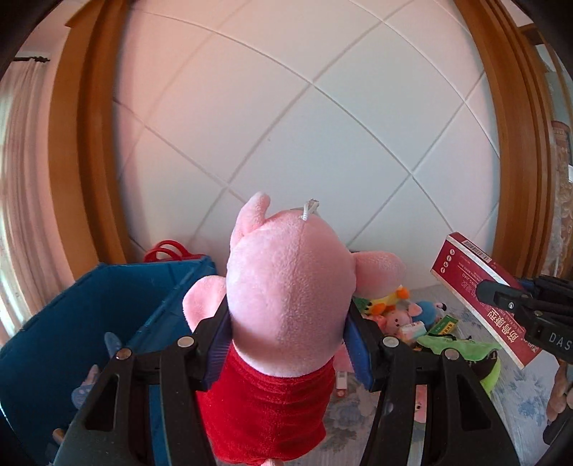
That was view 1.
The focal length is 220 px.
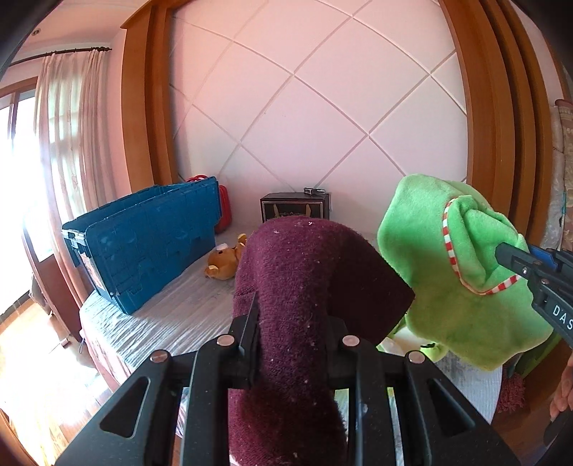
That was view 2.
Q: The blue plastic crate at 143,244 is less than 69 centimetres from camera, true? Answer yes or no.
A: yes
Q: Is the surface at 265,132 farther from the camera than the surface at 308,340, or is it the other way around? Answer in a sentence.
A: Checking the surface at 265,132 against the surface at 308,340, the farther from the camera turns out to be the surface at 265,132.
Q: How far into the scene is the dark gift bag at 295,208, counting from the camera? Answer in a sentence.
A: The depth at the dark gift bag at 295,208 is 85.3 centimetres.
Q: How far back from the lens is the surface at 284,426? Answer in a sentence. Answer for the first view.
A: The photo places the surface at 284,426 at a depth of 11.0 centimetres.
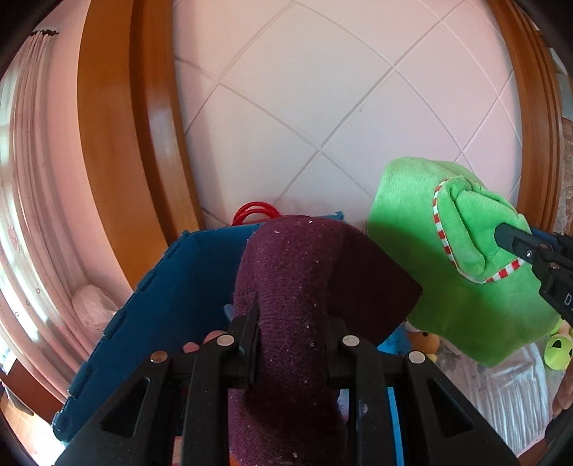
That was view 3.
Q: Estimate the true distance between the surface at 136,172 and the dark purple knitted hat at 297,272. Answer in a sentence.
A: Taking depth into account, the surface at 136,172 and the dark purple knitted hat at 297,272 are 67.7 centimetres apart.
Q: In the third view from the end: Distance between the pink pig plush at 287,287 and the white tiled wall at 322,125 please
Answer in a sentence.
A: Between the pink pig plush at 287,287 and the white tiled wall at 322,125, the distance is 56.6 centimetres.
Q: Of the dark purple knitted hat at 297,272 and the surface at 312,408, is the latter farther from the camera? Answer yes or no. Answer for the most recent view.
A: no
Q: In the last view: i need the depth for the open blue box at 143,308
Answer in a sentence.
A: The open blue box at 143,308 has a depth from the camera of 32.7 centimetres.
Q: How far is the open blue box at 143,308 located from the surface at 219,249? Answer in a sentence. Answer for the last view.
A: The straight-line distance between the open blue box at 143,308 and the surface at 219,249 is 25.3 centimetres.
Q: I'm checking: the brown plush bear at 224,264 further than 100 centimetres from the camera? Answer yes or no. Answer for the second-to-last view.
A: no
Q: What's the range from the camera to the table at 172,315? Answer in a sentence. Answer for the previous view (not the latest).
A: The estimated depth of the table at 172,315 from the camera is 52.1 centimetres.
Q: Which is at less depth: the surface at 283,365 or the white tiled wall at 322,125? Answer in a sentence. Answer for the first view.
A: Of the surface at 283,365 and the white tiled wall at 322,125, the lower depth value goes to the surface at 283,365.
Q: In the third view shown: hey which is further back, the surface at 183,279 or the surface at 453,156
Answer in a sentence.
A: Of the pair the surface at 183,279 and the surface at 453,156, the one farther out is the surface at 453,156.
